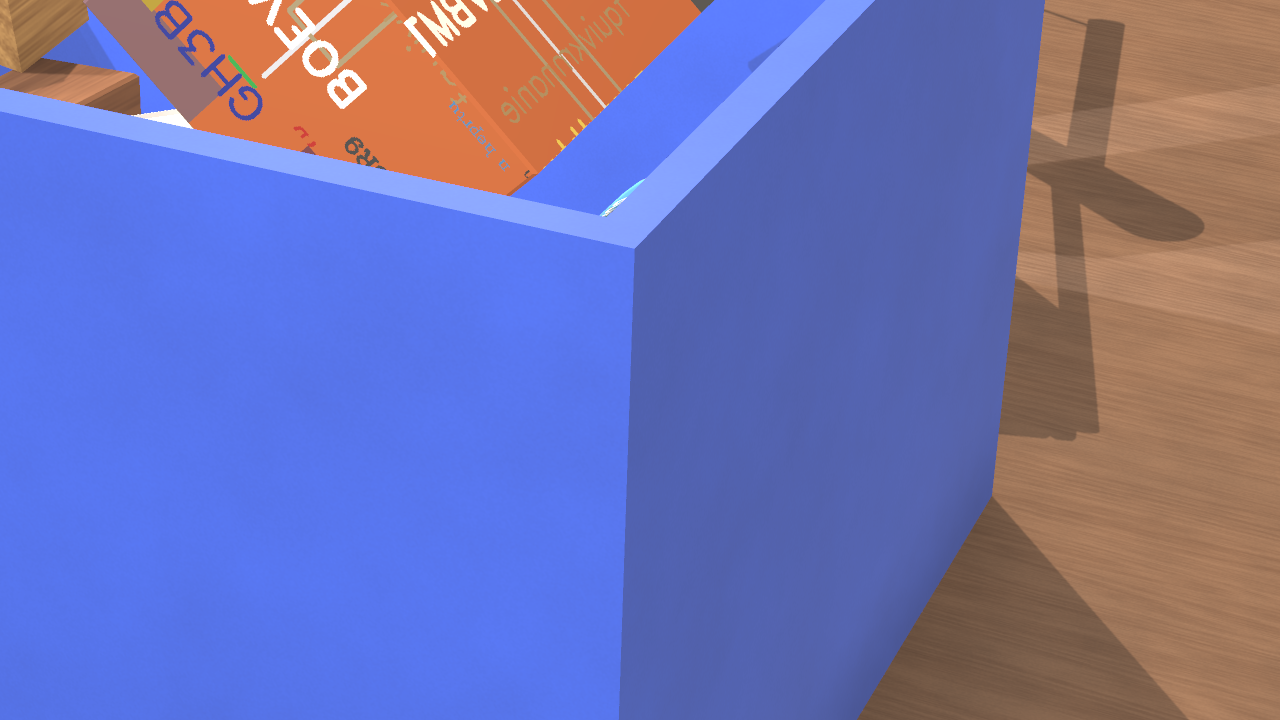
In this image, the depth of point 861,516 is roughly 720 mm.
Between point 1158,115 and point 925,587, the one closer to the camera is point 925,587.
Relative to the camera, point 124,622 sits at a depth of 611 mm.
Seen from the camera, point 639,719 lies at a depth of 581 mm.
